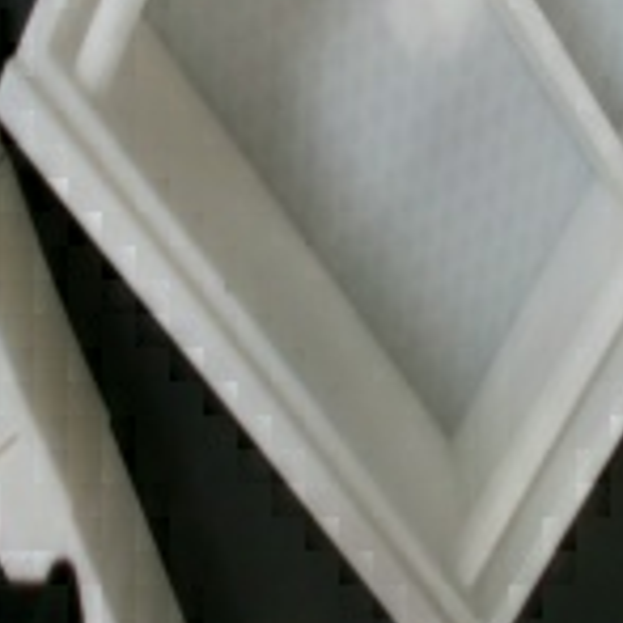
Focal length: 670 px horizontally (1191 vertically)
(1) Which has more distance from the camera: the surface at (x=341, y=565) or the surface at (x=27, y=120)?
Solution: The surface at (x=341, y=565).
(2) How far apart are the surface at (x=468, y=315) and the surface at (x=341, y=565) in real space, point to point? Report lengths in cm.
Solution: 6.0 centimetres.
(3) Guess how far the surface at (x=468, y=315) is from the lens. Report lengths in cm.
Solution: 19.3 centimetres.
